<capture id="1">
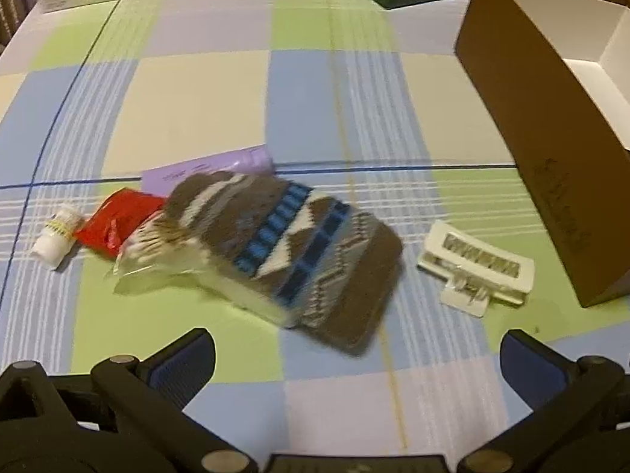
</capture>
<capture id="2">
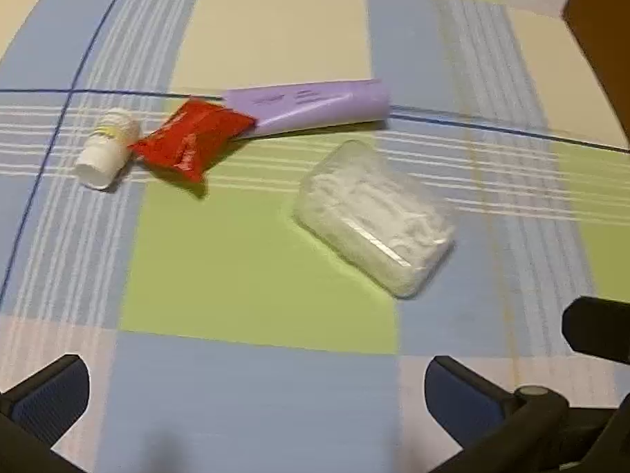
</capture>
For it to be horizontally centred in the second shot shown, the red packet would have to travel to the right.
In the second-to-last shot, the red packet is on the left.
